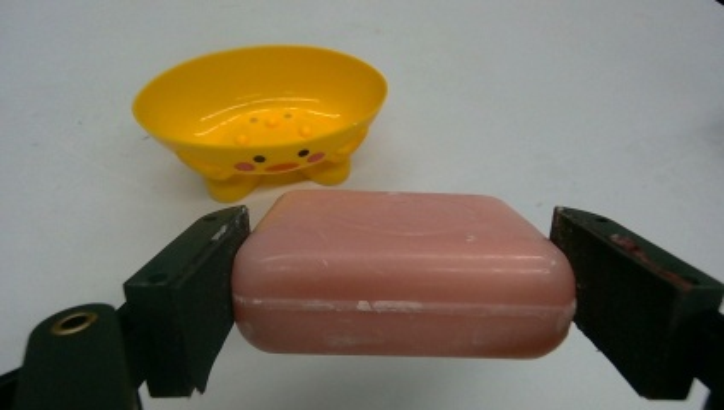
Input: Point to the dish, then give the depth in inches.
Output: column 260, row 117, 9 inches
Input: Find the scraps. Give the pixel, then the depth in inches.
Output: I can't tell, because I don't see any scraps.
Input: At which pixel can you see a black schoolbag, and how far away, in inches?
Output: This image doesn't seem to have a black schoolbag in it.
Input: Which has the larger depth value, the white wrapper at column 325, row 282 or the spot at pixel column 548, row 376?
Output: I can't spot any white wrapper.
Input: How far is the spot at pixel column 53, row 176 from where the picture was taken? No need to be exact.
Output: around 8 inches
Input: What's the camera's distance to the spot at pixel column 354, row 156? No need to be exact.
Output: around 10 inches
